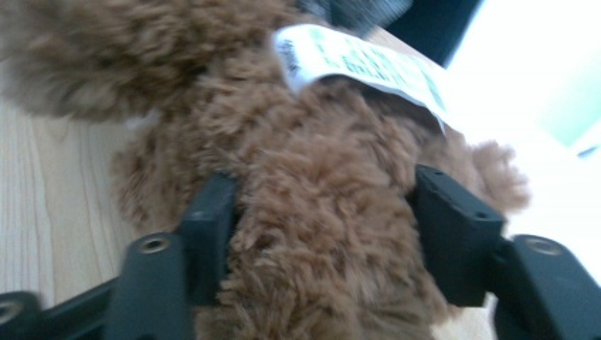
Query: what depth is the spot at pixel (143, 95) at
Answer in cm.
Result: The spot at pixel (143, 95) sits about 11.6 cm away.
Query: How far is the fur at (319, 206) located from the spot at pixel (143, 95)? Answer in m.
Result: Around 0.083 m.
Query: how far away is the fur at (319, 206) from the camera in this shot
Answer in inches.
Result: Approximately 3.1 in.
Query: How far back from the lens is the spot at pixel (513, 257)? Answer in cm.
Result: About 6.3 cm from the camera.
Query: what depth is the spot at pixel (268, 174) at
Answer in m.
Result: Roughly 0.080 m from the viewpoint.
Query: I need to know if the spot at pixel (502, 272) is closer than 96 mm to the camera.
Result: Yes
